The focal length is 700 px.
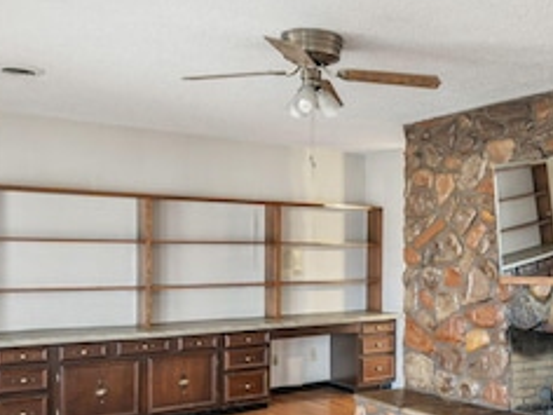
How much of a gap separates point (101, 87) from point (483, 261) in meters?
2.87

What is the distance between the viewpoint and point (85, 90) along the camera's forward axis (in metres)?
5.33

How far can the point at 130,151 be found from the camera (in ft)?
22.6

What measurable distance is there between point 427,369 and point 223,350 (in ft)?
6.26

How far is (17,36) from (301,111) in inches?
59.6

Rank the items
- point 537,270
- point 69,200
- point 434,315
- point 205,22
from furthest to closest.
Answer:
point 69,200, point 434,315, point 537,270, point 205,22

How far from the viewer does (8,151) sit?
21.2 ft

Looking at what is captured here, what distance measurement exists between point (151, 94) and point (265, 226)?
90.7 inches

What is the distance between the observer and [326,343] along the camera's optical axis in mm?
7632

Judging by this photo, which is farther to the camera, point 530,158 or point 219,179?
point 219,179

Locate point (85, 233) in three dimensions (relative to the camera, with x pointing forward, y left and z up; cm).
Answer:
(670, 156, -25)

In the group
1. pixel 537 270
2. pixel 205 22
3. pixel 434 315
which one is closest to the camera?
pixel 205 22

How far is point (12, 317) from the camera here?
6366 mm

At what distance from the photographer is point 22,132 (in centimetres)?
651

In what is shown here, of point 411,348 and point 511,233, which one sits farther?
point 411,348

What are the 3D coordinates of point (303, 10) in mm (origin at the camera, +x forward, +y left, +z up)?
(3268, -149, 867)

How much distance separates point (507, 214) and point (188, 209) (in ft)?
11.1

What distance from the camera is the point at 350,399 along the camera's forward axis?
6.87m

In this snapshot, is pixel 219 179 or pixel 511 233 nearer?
pixel 511 233

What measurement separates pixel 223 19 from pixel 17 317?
3.83 metres

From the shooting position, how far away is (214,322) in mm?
6880

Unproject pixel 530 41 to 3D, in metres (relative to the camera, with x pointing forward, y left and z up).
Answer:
(3.46, -1.29, 0.85)

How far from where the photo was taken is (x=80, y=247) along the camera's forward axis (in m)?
6.66
